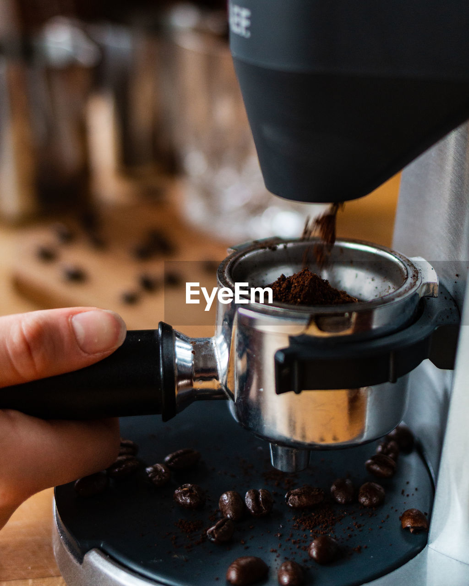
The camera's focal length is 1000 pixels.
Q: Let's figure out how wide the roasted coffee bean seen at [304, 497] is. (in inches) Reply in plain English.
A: Roughly 0.3 inches.
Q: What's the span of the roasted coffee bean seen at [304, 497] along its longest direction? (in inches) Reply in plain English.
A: I'd say 0.5 inches.
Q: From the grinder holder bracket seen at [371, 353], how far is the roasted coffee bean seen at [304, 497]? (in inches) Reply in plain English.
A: Looks like 2.8 inches.
